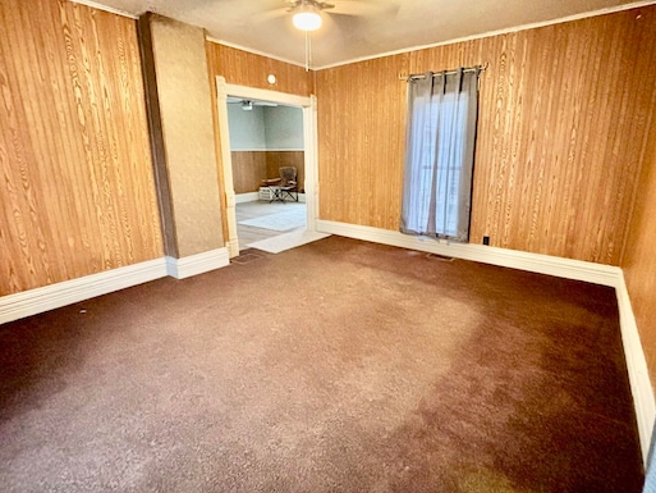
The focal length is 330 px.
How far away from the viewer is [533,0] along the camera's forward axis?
8.58 feet

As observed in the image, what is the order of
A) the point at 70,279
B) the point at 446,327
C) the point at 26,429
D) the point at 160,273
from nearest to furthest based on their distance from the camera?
the point at 26,429 < the point at 446,327 < the point at 70,279 < the point at 160,273

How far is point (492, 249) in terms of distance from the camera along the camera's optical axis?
3.76 meters

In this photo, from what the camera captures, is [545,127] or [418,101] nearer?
[545,127]

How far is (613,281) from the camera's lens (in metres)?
3.06

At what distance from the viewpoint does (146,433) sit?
5.14 ft

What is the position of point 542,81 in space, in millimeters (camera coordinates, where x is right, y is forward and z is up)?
(2105, 3168, 1613)

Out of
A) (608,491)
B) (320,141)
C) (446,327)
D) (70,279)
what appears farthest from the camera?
(320,141)

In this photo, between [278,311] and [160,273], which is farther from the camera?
[160,273]

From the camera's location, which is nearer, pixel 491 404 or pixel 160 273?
pixel 491 404

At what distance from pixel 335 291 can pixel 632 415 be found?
2127 mm

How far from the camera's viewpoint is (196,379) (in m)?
1.93

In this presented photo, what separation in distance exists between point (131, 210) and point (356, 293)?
232cm

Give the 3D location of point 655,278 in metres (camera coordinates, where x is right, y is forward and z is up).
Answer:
(1.80, 1.75, -0.17)

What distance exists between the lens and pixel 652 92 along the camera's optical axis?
2681 millimetres

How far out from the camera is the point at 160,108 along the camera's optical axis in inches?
124

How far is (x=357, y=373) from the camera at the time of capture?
6.40ft

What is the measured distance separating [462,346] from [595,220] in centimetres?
211

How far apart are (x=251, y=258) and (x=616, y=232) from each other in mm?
3824

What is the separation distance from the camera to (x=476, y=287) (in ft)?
10.3

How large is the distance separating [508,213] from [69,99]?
14.0 feet

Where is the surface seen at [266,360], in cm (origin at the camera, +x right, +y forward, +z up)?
(-38, 209, -71)

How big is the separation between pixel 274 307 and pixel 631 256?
2.96 meters
